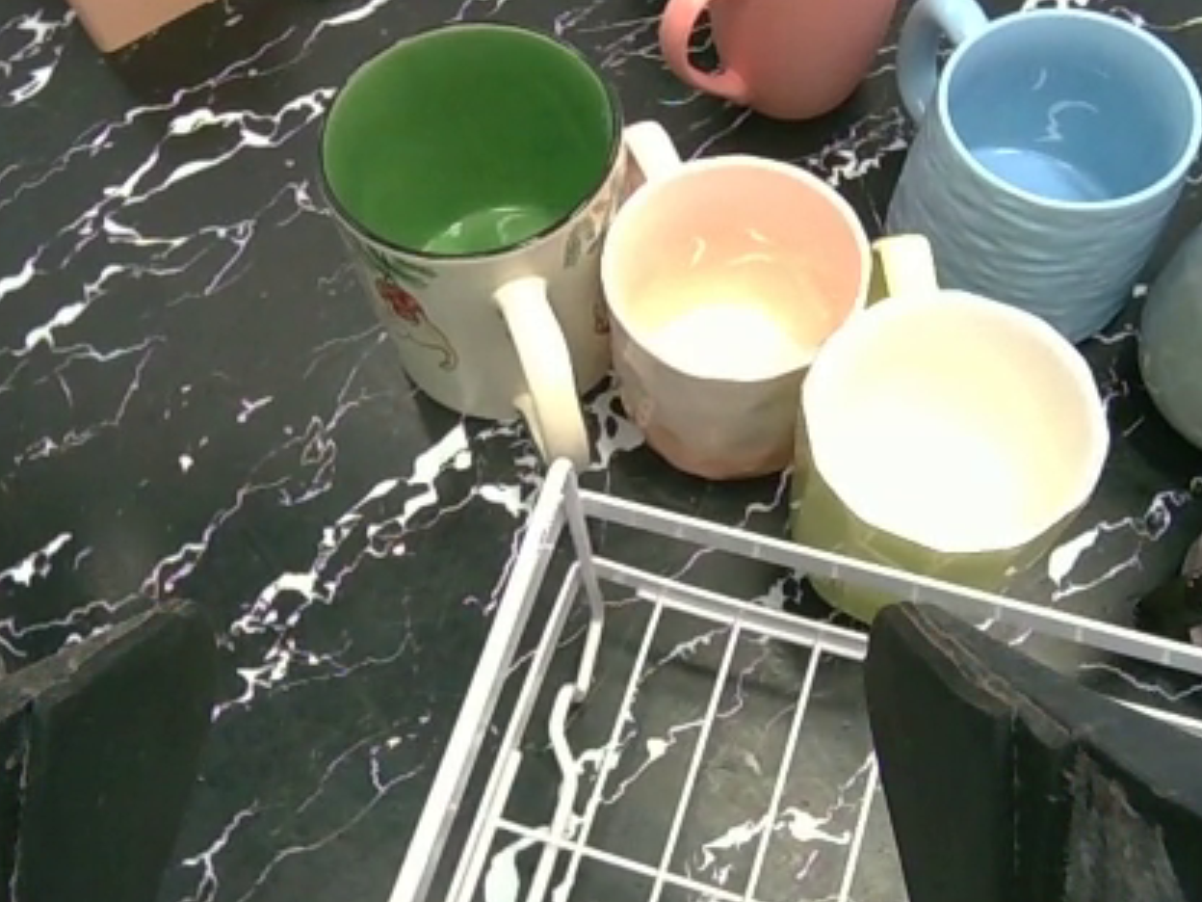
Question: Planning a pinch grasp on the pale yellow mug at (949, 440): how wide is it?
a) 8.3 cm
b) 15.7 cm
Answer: a

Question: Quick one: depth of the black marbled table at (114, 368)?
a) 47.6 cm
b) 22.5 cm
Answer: a

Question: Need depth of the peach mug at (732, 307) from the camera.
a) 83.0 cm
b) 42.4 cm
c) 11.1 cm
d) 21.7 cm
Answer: b

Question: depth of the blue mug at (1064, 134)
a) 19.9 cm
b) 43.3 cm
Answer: b

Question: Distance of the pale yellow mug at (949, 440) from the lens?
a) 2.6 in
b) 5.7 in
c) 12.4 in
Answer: c

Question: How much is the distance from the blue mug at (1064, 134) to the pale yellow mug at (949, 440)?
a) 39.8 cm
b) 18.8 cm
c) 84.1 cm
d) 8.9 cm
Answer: b

